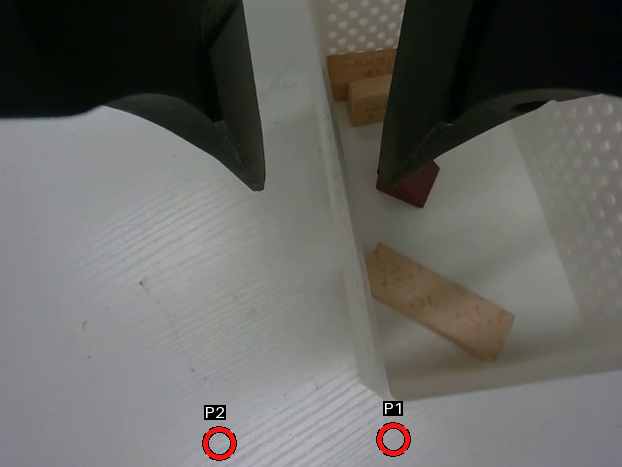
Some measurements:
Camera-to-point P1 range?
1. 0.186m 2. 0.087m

1. 0.186m

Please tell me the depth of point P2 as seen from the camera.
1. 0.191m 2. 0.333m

1. 0.191m

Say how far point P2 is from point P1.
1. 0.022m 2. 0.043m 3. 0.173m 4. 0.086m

4. 0.086m

